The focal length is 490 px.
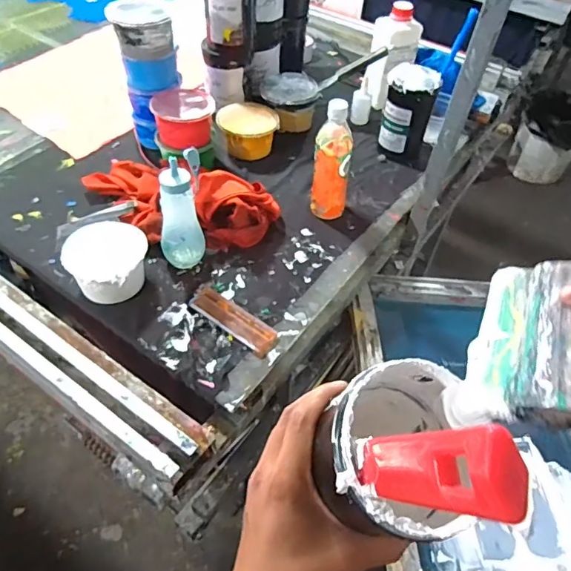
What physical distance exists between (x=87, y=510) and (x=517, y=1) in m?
2.442

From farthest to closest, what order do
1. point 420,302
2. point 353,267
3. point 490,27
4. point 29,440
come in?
point 29,440, point 420,302, point 353,267, point 490,27

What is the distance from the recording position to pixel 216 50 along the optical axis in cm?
102.7

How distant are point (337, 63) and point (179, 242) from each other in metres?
0.888

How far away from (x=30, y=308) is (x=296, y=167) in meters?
0.582

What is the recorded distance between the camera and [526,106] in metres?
2.456

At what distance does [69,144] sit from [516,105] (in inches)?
89.01

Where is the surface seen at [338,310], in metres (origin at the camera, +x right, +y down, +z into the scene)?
(0.090, 0.042, 0.837)

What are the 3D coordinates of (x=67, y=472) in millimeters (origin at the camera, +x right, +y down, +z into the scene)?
(-652, 559, 1467)

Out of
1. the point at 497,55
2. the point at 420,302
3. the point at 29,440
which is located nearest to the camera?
the point at 420,302

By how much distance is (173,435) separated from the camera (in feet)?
1.955

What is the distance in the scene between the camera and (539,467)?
0.784 m

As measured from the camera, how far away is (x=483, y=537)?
2.300ft

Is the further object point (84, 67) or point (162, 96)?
point (84, 67)

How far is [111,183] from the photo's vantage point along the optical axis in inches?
36.10

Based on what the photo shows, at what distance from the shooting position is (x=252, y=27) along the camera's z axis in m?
1.030

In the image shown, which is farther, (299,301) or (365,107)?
(365,107)

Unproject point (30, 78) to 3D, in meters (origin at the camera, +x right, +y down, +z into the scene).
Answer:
(-0.633, -0.515, 1.221)

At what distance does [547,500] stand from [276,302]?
0.513 meters

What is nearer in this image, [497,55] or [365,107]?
[365,107]

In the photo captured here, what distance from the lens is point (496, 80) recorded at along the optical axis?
4.483ft

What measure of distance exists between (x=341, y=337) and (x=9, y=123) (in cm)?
84.7

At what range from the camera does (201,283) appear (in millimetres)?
796
